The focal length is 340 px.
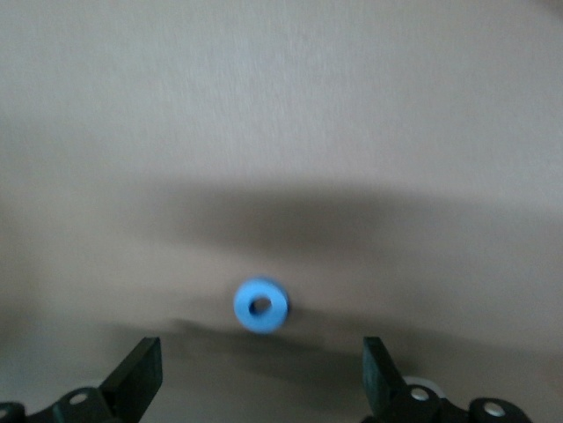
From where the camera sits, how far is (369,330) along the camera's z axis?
0.17 metres

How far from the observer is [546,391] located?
0.17 metres

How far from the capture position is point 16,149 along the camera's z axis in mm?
155

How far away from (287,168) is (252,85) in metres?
0.04

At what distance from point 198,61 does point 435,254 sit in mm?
139

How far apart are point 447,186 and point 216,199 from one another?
10.6cm

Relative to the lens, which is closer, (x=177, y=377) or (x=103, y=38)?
(x=103, y=38)

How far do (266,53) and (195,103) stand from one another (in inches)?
1.49

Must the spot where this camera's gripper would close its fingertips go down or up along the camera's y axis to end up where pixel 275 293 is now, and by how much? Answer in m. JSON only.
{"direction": "up", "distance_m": 0.026}

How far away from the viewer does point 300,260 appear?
16.3 centimetres

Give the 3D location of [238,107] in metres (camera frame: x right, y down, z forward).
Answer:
(-0.020, -0.048, 0.151)

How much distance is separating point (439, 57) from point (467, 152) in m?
0.04

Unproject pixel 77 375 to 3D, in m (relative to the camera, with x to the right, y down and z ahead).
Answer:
(-0.108, 0.083, 0.176)

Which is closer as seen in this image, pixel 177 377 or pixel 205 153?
pixel 205 153

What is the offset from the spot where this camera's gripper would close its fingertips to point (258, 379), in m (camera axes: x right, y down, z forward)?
(-0.003, 0.022, 0.011)

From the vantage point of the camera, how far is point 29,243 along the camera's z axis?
0.536 ft

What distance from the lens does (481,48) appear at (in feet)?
0.47

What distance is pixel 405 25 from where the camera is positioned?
0.14 metres

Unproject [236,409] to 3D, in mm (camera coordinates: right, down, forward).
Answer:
(-25, 102, 178)

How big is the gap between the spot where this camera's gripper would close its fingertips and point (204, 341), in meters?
0.03

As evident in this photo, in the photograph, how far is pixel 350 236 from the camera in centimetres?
16.1

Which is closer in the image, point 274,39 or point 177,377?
point 274,39

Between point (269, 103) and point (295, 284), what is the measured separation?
8.5cm

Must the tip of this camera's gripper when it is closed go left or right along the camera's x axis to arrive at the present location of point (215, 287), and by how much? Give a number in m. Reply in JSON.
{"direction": "left", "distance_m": 0.023}

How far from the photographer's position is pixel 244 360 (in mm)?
173
